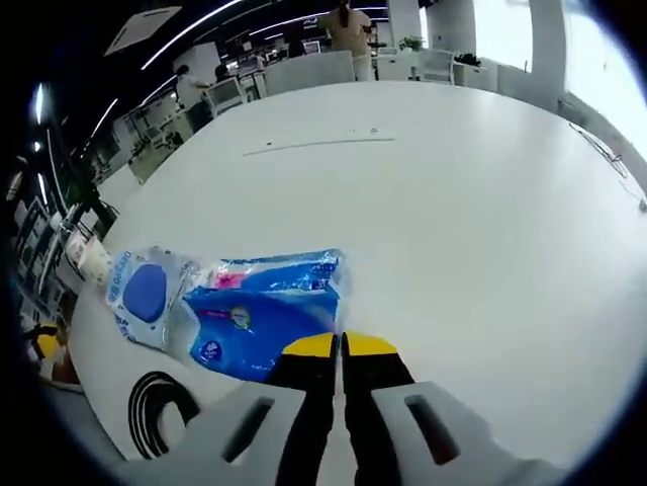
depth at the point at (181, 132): 296 centimeters
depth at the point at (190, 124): 269 centimeters
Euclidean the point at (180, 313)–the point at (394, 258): 23 centimeters
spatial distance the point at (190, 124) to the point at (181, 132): 53 centimeters
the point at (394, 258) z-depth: 19 centimeters
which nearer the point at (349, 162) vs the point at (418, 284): the point at (418, 284)
